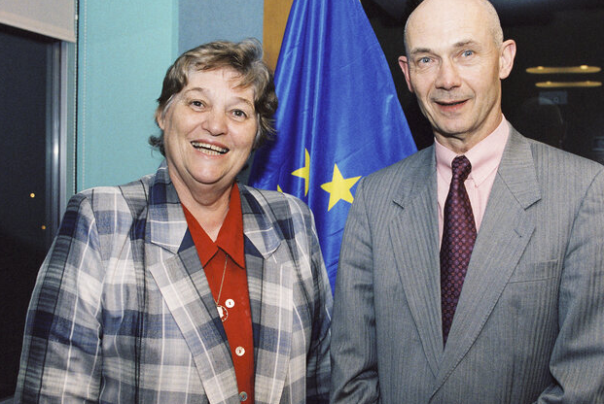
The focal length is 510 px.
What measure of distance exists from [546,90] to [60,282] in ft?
7.40

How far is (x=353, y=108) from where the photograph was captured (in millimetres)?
1854

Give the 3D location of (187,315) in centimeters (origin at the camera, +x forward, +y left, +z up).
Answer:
(120, 27, -27)

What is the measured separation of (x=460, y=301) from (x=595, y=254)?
29 centimetres

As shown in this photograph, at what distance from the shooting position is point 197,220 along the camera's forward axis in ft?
4.54

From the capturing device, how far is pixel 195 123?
1.35 m

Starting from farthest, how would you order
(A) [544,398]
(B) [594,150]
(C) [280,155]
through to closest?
(B) [594,150] > (C) [280,155] > (A) [544,398]

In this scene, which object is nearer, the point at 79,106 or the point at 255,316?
the point at 255,316

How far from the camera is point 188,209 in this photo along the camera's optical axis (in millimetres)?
1389

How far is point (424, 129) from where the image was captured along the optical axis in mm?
2509

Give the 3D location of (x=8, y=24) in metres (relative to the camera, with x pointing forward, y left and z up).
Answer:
(2.07, 1.17, 0.70)

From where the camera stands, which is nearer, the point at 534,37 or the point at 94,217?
the point at 94,217

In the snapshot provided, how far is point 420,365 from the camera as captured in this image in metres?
1.16

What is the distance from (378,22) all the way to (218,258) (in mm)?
1639

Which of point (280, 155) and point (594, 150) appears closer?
point (280, 155)

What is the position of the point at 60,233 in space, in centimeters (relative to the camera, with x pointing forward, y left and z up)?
(120, 56, -7)

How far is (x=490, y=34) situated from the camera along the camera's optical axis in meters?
1.25

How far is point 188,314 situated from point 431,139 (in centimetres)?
167

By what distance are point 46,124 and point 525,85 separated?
2.27m

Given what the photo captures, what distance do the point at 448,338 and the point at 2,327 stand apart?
2.27 m

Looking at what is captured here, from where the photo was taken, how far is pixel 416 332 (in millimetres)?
1176

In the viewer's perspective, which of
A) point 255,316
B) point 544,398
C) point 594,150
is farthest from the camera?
point 594,150

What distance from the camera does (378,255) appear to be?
125 centimetres
